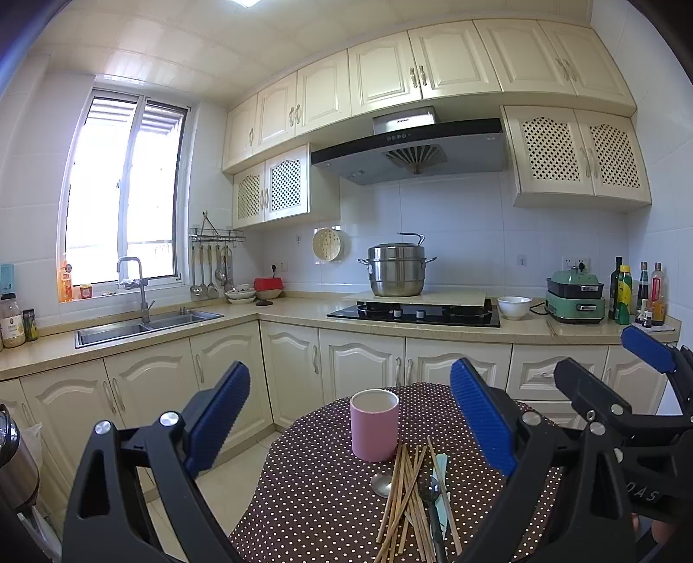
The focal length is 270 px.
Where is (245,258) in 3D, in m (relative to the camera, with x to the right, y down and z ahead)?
(-0.758, -0.221, 1.836)

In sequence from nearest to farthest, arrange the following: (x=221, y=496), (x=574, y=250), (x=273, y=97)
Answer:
(x=221, y=496)
(x=574, y=250)
(x=273, y=97)

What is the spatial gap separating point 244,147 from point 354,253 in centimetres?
104.1

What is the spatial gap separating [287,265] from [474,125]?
1.51 m

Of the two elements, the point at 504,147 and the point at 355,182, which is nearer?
the point at 504,147

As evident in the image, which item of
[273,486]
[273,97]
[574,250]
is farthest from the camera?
[273,97]

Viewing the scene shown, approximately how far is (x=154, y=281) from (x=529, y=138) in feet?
6.79

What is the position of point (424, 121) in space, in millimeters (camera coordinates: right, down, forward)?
(335, -746, 986)

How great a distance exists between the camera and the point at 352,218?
1617 mm

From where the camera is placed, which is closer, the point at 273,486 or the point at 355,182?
the point at 273,486

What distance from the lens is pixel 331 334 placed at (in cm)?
113.4

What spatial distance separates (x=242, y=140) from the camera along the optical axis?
1509mm

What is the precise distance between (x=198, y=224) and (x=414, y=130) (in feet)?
4.58

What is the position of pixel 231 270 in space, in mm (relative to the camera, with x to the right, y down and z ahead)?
(-820, -123, 1730)

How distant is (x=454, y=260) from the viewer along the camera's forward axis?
1.33m

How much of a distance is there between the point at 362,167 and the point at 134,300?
1426mm

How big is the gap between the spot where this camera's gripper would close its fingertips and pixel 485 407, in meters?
0.07

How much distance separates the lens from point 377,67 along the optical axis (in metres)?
0.98

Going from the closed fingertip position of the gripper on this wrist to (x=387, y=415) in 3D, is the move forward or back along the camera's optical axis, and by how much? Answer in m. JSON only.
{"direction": "forward", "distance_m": 0.234}

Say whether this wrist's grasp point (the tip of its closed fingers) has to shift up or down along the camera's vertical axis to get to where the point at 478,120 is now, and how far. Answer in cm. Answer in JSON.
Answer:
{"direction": "up", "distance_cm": 66.0}

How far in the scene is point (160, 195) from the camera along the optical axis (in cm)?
132.5

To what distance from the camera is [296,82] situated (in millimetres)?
1252

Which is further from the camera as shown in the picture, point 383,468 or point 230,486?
point 230,486

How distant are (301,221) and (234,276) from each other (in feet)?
2.02

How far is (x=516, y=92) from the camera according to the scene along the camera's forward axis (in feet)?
2.28

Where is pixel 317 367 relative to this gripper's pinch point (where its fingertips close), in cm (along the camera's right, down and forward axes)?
(-14.7, 32.9, 106.1)

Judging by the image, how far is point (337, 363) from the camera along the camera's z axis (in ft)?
3.73
